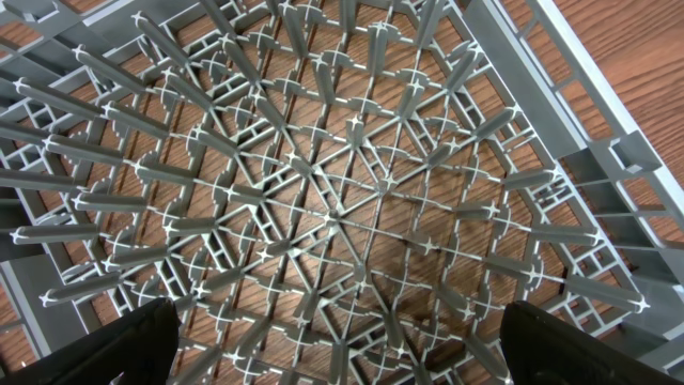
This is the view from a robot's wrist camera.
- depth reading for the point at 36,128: 0.328 meters
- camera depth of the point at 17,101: 0.348 meters
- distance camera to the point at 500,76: 0.327 meters
